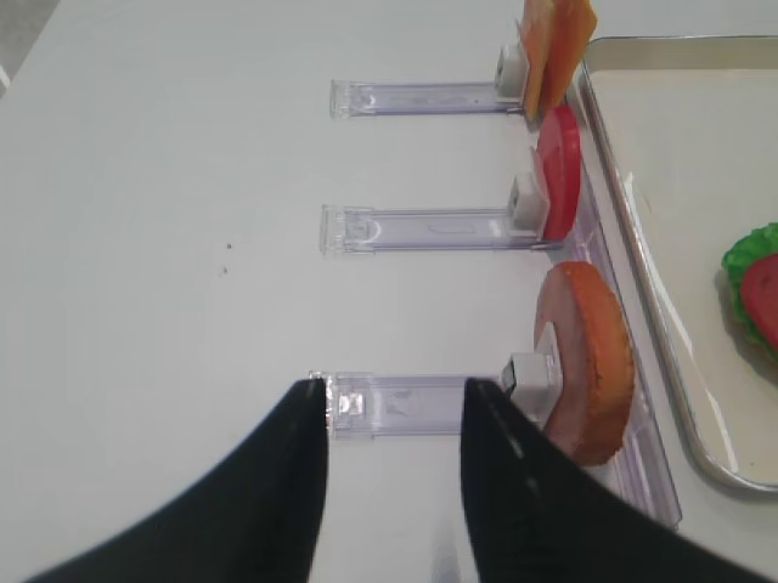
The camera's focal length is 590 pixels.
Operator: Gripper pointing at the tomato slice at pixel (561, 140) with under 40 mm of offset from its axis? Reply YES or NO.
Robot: NO
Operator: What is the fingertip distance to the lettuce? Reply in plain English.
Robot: Around 335 mm, I'd say.
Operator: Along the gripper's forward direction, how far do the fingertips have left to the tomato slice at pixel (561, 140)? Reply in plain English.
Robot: 243 mm along the approach axis.
